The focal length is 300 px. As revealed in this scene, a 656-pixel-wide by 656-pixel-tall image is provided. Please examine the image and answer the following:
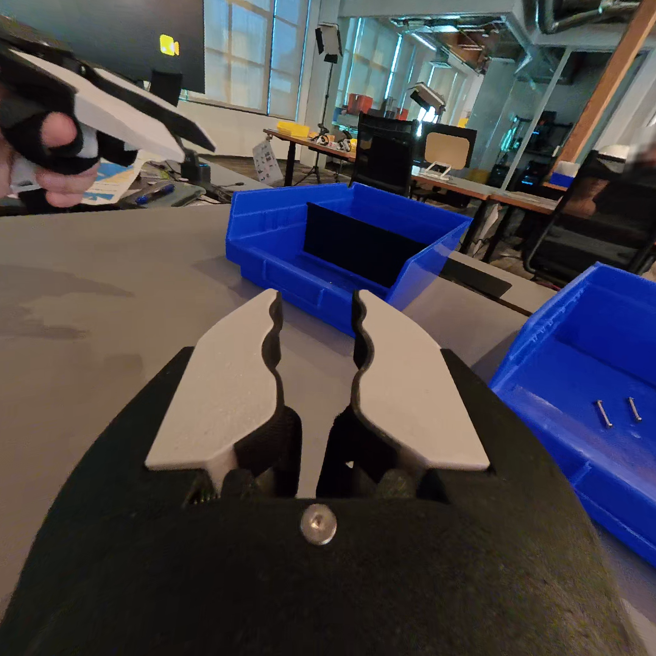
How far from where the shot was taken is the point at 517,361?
241mm

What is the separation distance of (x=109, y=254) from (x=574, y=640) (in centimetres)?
46.3

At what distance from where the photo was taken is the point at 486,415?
0.248 ft

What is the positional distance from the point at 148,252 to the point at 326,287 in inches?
10.22

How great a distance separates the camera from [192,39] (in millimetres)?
2852

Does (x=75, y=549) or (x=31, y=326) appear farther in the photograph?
(x=31, y=326)

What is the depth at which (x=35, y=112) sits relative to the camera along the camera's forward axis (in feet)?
0.515

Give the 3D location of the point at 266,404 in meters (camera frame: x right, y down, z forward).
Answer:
(-0.015, 0.019, 0.076)

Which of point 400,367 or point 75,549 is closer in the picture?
point 75,549

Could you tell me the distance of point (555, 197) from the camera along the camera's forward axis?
3.256 m

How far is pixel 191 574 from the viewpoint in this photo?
4.5cm

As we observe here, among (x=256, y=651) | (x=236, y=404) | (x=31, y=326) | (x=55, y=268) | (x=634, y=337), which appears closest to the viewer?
(x=256, y=651)

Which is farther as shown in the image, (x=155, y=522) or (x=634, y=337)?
(x=634, y=337)

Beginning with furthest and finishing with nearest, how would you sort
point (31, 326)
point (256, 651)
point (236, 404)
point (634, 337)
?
1. point (634, 337)
2. point (31, 326)
3. point (236, 404)
4. point (256, 651)

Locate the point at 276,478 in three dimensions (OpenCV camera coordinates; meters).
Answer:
(-0.032, 0.091, 0.190)

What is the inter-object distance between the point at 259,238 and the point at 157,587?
1.234 feet

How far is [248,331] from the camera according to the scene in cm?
10.0

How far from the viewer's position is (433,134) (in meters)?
2.315

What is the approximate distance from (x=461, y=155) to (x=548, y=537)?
9.140ft

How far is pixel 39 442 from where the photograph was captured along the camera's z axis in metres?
0.177

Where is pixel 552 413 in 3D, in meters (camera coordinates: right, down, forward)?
(0.204, 0.077, 0.289)

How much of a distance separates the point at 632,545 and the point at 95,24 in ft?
13.085

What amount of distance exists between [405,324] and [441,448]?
4.6cm
